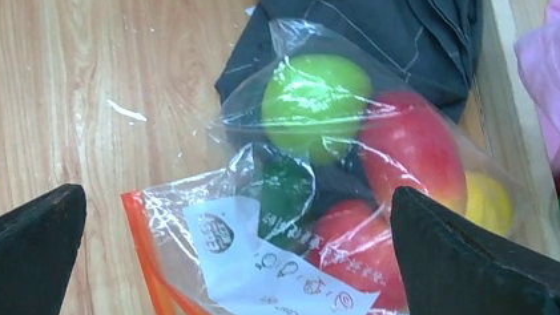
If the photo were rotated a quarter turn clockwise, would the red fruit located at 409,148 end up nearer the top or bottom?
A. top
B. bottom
B

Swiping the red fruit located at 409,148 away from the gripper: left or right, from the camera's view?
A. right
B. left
A

